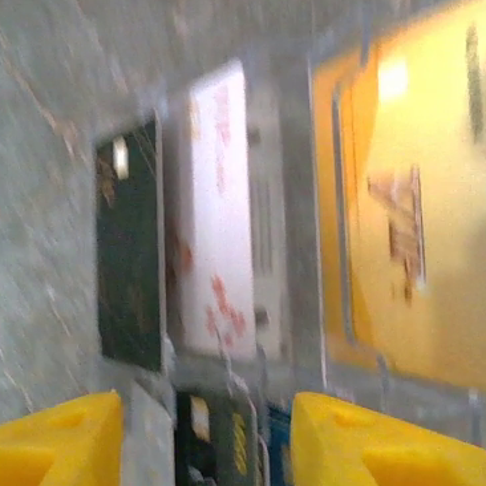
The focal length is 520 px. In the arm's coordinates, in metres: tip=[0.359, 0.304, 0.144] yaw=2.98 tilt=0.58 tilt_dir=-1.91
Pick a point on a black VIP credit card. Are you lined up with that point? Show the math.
Black VIP credit card: at (219, 462)
Spot straight below the gripper: (183, 360)
Gap right in the picture ≈ 0.011 m
Gap up in the picture ≈ -0.030 m
Picture right, in the arm's axes = (cos(yaw), sin(yaw)) = (cos(2.98), sin(2.98)) = (-0.987, 0.161)
Picture up, in the arm's axes = (-sin(yaw), cos(yaw)) = (-0.161, -0.987)
Move = gap right × picture right + gap up × picture up = 0.011 × (-0.987, 0.161) + (-0.030) × (-0.161, -0.987) = (-0.006, 0.031) m
New position = tip + move = (0.359, 0.304) + (-0.006, 0.031) = (0.353, 0.335) m
Distance to move = √((-0.006)² + 0.031²) = 0.032 m
Lined up (within 0.02 m)? 0.032 ≥ 0.02, so no
